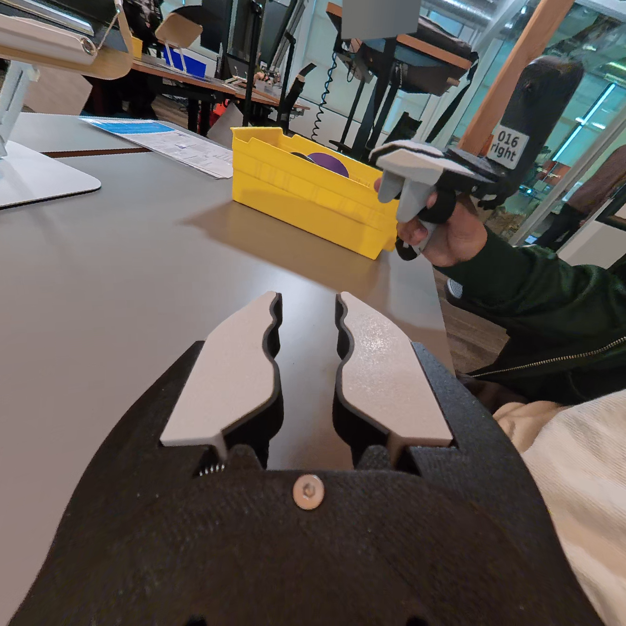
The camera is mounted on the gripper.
Q1. Say how far the grey table at [135, 271] is from the printed sheet at [169, 142].
A1. It's about 484 millimeters.

Q2. Tell me if the spot at pixel [524, 96] is farther away than the yellow bin at [305, 200]. (Y/N)
A2. N

Q3. Distance to the spot at pixel [213, 136] exceeds distance to the spot at pixel [154, 85] by how much?
A3. I'd say 1050 millimeters.

Q4. How far off is the grey table at [135, 271] from whoever took this picture?
A4. The grey table at [135, 271] sits about 248 millimeters away.

Q5. I'd like to know the distance between the yellow bin at [305, 200] and the spot at pixel [381, 432].
A5. Somewhere around 395 millimeters.

